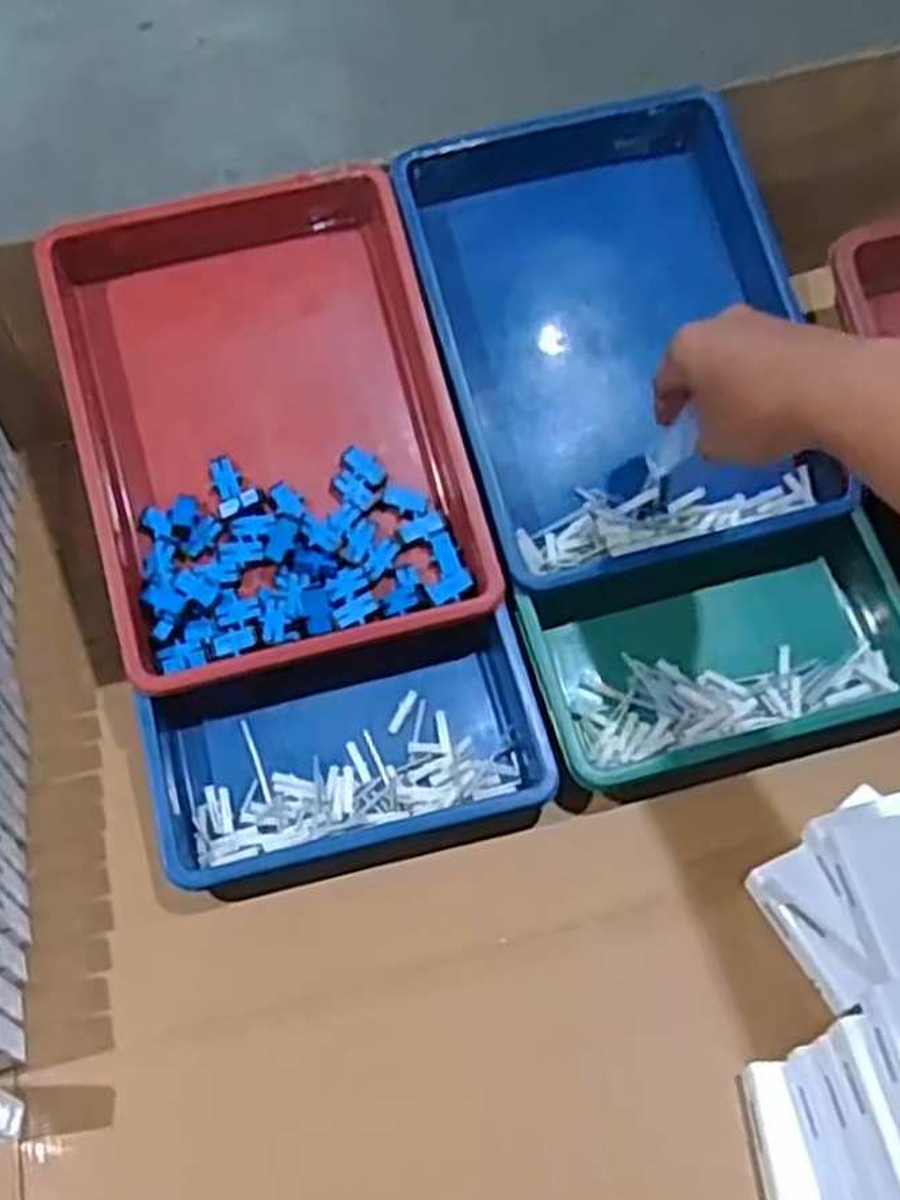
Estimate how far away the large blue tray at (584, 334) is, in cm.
66.5
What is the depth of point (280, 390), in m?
0.627
